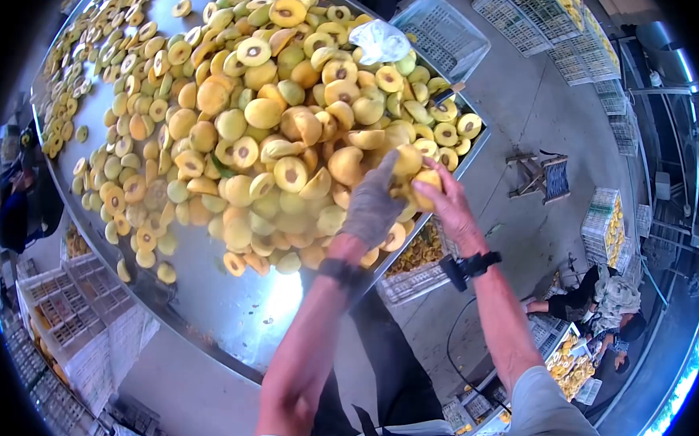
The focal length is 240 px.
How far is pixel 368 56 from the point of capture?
407mm

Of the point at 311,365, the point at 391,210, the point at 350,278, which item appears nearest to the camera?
the point at 311,365

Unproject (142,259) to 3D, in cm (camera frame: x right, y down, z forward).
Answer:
(-60.7, 11.7, 50.7)

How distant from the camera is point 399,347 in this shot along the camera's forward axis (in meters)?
0.548

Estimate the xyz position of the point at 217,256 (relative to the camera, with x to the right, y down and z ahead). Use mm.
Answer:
(-355, 101, 579)

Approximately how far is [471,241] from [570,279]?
6.254ft

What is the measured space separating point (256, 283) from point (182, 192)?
0.312 meters

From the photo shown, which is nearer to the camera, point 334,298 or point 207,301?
point 334,298

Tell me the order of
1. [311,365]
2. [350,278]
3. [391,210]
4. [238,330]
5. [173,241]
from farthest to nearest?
[238,330] → [173,241] → [391,210] → [350,278] → [311,365]

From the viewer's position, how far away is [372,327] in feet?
2.009

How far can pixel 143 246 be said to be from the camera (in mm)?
502

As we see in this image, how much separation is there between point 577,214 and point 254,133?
85.24 inches

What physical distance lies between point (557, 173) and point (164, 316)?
1.766 metres

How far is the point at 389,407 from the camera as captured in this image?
451 millimetres

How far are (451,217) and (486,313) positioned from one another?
0.572 feet

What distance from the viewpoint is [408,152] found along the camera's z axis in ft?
1.311

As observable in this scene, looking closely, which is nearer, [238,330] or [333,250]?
[333,250]

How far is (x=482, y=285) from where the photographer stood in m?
0.342

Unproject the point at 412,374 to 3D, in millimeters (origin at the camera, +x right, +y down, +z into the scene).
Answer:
(147, 372, 473)

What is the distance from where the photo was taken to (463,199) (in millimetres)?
380

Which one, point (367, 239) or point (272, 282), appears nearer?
point (367, 239)

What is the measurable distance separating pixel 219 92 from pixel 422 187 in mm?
452

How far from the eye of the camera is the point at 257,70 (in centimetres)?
43.6
